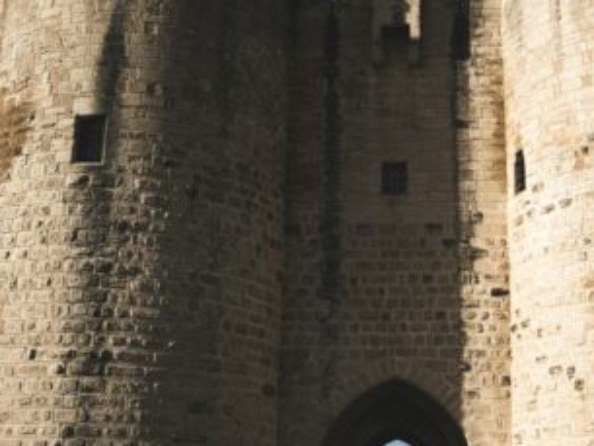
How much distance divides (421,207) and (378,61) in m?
2.54

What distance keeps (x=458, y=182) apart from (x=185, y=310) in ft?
15.3

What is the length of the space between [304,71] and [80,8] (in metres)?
3.65

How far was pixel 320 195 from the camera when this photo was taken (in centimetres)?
1609

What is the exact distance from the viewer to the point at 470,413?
14.9 meters

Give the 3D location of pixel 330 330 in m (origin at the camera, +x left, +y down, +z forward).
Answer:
(-0.50, 1.57, 15.50)

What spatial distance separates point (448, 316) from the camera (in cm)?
1532

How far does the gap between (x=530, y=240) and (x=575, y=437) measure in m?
2.84

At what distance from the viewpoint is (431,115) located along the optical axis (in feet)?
53.3

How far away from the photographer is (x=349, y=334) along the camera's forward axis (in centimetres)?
1546

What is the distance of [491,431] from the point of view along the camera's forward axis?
48.4 feet

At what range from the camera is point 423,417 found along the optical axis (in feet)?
55.5

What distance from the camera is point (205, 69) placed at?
1500 cm

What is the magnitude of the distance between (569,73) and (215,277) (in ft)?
18.6

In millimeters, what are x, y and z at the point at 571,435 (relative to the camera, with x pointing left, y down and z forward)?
(-3503, 2704, 13213)

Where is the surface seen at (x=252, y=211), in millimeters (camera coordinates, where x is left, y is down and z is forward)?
(635, -175, 15194)

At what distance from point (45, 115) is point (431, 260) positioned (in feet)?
19.4

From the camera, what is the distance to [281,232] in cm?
1582
